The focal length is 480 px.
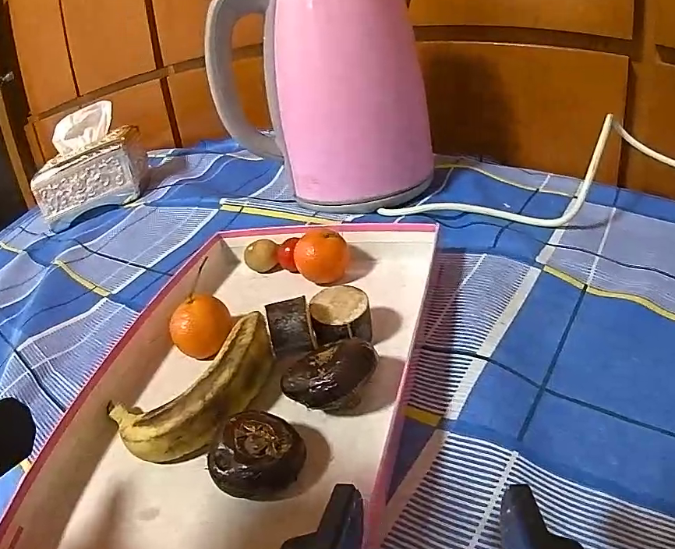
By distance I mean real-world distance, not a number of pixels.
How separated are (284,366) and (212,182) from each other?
1.351ft

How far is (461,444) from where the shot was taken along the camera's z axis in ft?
0.680

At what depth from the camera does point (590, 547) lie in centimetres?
15.2

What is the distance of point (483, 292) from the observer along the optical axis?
30.0 cm

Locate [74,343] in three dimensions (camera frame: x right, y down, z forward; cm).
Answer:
(-22.6, 4.6, 36.2)

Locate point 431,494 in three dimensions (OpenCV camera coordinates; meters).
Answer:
(0.039, 0.095, 0.188)

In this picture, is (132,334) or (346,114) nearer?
(132,334)

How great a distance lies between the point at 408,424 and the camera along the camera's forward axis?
0.225 metres

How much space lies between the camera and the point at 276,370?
0.274 metres

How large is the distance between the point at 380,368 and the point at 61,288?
372 millimetres

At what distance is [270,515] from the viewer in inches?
7.63

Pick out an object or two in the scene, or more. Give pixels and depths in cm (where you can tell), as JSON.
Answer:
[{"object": "pink-rimmed tray", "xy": [397, 403]}, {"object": "spotted banana", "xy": [200, 395], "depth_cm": 23.0}, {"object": "pink kettle", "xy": [348, 80], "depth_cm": 38.3}]

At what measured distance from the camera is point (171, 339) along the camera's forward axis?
29.4cm

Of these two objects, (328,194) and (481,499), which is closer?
(481,499)

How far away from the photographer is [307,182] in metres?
0.443

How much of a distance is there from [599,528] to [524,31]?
0.483m

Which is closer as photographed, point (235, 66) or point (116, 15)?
point (235, 66)

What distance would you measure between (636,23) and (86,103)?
1.088 metres
